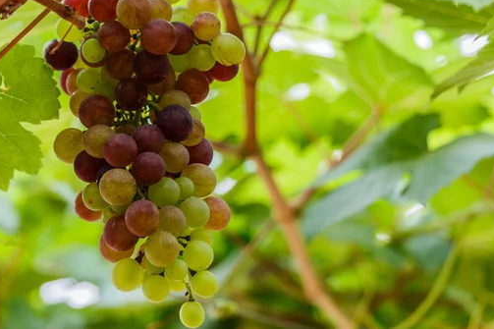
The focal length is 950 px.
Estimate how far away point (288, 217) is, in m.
0.834
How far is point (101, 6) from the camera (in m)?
0.494
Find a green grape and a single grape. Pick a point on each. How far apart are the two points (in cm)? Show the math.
Green grape: at (161, 248), depth ≈ 45.1 cm
Single grape: at (175, 123), depth ≈ 47.4 cm
Gap in the image plane ≈ 5.9 cm
Depth gap = 47.4 − 45.1 = 2.3 cm
Straight-line distance = √(gap in the image plane² + depth gap²) = √(5.9² + 2.3²) = 6.3 cm
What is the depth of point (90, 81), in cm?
50.5
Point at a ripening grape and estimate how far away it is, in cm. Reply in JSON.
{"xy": [118, 187], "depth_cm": 45.4}
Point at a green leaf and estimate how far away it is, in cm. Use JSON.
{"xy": [439, 1], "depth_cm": 69.5}
